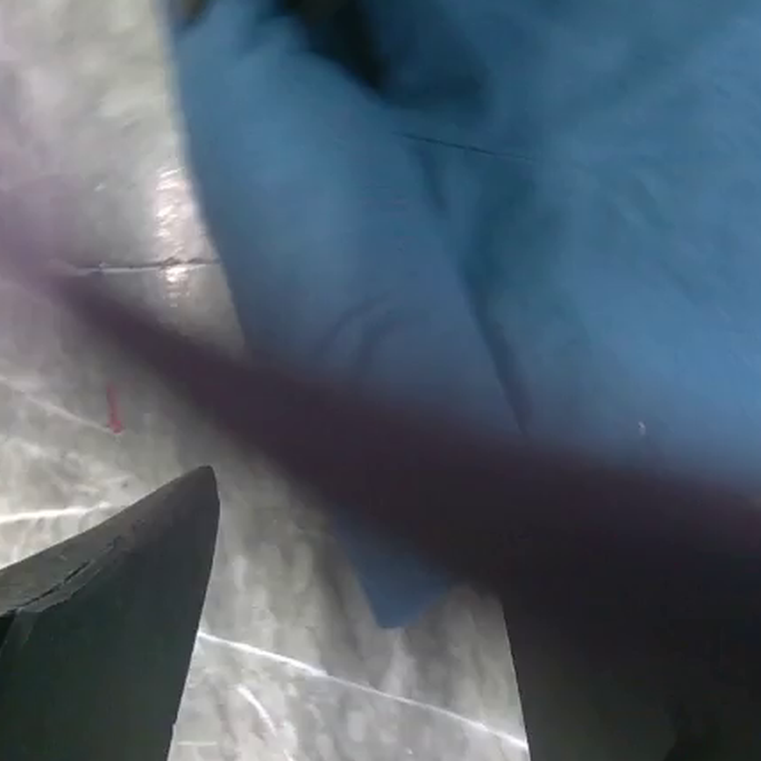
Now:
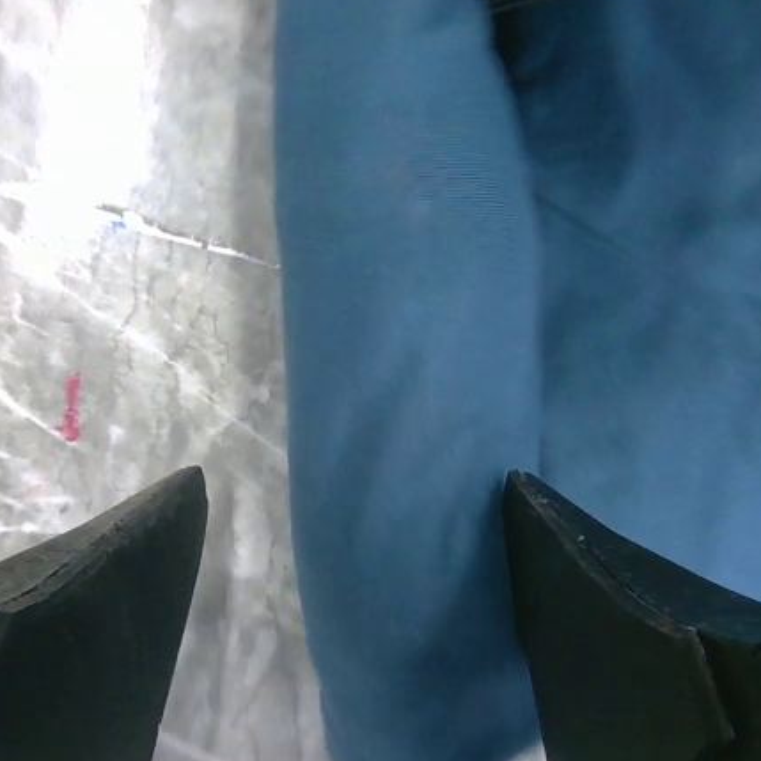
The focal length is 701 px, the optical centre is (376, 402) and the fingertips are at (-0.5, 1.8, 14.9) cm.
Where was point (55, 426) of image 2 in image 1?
[105, 424]
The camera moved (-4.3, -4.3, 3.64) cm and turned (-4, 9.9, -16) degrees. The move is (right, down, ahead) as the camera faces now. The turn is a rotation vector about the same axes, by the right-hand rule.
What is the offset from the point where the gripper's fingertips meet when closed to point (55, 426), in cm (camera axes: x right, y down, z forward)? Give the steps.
Same point in image 1: (105, 424)
Lens distortion: small
With the camera's turn undone = (105, 424) rotated by (4, -9.9, 16) degrees = (-34, 275)
Disparity in y = 275 - 426 = -151 px
Pixels from centre = 275 - 402 = -127 px
Depth = (focal length · move down - pixels from centre · move ahead) / disparity = (701 · (-4.3) - (-127) · 3.64) / (-151) = (-3014.3 - (-462.28)) / (-151) = -2552.02 / (-151) = 16.9 cm
Right of the camera = (x - centre x) · depth / focal length = (55 - 376) · 16.9 / 701 = -7.7 cm
Down from the camera = (y - centre y) · depth / focal length = (426 - 402) · 16.9 / 701 = 0.6 cm
Offset = (right, down, depth) - fingertips = (-7.7, 0.6, 16.9) - (-0.5, 1.8, 14.9) = (-7.2, -1.2, 2.0) cm
Is that point where the fingertips would close? no
